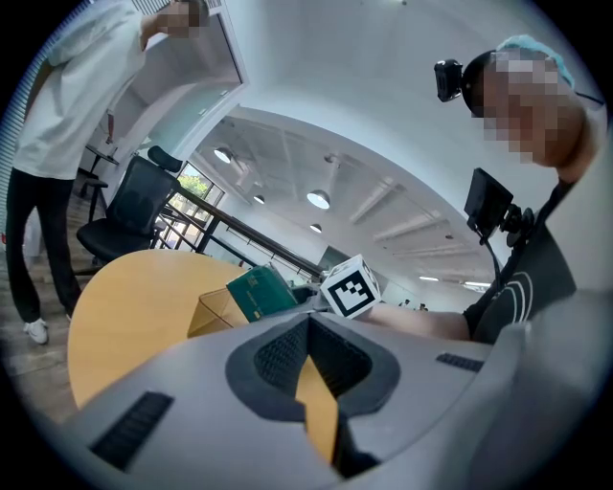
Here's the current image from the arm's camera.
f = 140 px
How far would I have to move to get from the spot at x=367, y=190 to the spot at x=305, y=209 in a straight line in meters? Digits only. 2.70
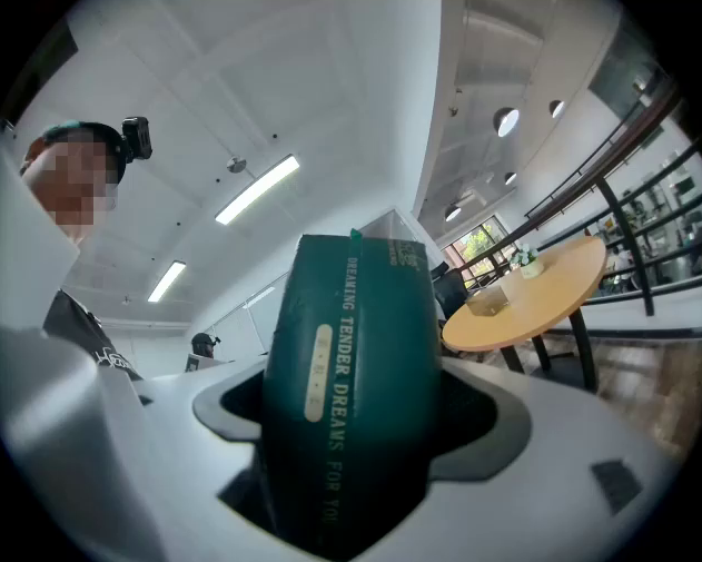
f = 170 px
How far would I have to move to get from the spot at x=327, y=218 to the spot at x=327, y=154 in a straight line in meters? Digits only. 0.97
